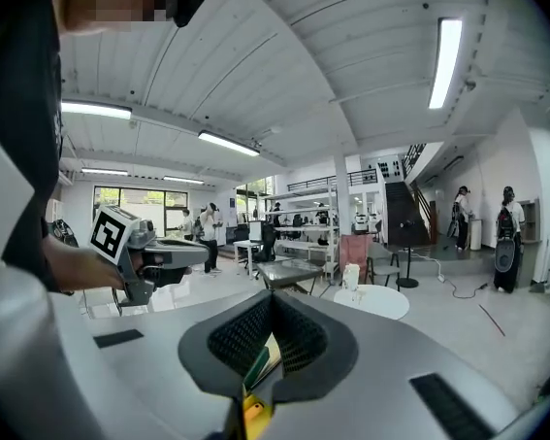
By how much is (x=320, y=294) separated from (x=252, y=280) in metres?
1.50

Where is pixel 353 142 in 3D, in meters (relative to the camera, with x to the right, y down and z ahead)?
(1.617, -1.592, 2.629)

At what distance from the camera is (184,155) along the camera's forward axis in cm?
331.4

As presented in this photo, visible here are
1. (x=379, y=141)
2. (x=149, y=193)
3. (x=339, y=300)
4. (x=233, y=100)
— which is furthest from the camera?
(x=149, y=193)

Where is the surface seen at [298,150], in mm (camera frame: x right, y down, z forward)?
(587, -1751, 3477)

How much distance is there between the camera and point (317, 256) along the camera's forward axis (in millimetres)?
3179

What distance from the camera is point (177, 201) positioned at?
5.54m

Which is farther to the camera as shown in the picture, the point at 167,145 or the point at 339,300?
the point at 167,145

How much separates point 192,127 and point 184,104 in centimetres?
44.8

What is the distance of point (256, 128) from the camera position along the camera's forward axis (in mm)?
2551

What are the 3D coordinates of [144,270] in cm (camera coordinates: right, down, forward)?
(-21.7, 8.4, 18.9)

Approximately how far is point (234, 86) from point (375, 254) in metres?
3.22

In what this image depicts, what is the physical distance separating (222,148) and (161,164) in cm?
189.5

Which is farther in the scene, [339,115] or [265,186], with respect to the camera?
[265,186]

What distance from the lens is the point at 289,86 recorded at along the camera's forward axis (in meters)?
1.56

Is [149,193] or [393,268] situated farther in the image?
[149,193]

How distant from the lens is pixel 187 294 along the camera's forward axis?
8.061 feet

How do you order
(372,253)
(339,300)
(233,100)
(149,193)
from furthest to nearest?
(149,193)
(372,253)
(233,100)
(339,300)

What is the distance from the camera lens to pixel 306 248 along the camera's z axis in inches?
120.21

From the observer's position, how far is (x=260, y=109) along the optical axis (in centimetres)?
200.4

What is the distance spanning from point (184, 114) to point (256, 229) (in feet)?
8.31

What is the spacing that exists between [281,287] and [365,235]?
2.10 m

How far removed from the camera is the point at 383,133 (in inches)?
96.11
